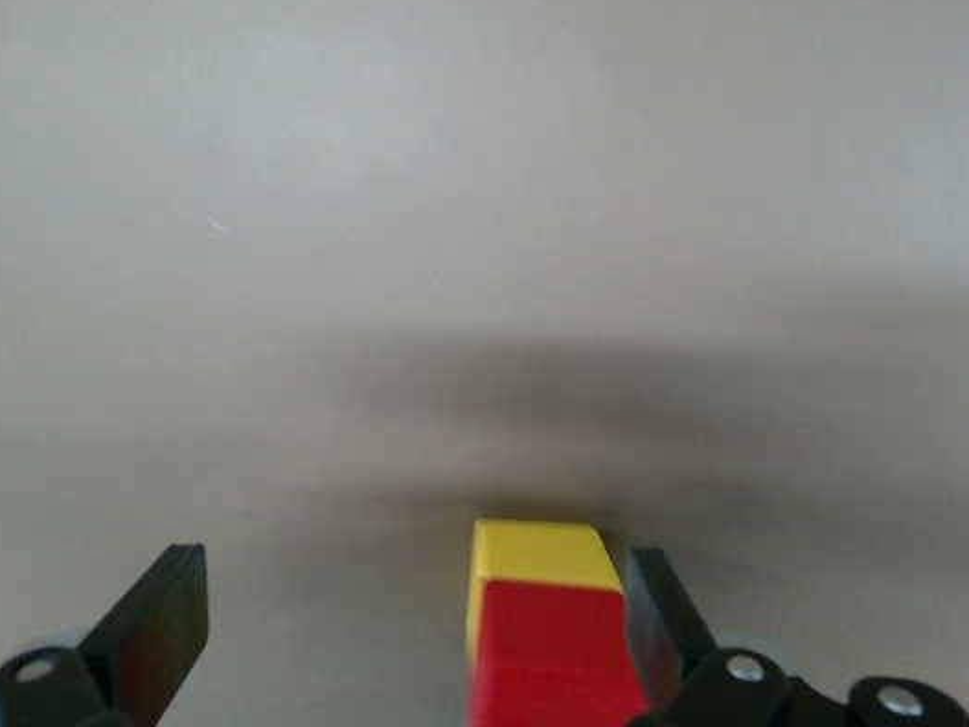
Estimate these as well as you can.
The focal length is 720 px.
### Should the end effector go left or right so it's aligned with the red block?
Right.

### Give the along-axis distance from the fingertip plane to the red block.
4.1 cm.

